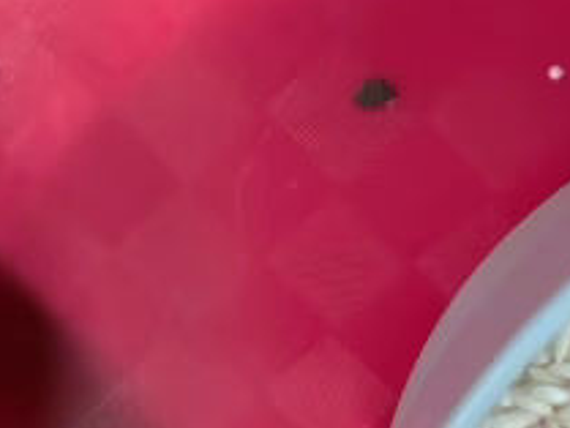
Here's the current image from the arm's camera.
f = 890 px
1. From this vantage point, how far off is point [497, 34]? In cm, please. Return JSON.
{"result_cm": 9.3}
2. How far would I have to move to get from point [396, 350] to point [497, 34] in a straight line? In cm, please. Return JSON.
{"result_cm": 3.9}
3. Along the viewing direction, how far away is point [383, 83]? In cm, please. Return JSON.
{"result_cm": 9.6}
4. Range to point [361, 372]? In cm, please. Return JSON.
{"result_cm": 10.7}
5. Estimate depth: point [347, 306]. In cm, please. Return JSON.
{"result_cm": 10.5}
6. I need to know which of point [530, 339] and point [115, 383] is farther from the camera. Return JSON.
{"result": "point [115, 383]"}
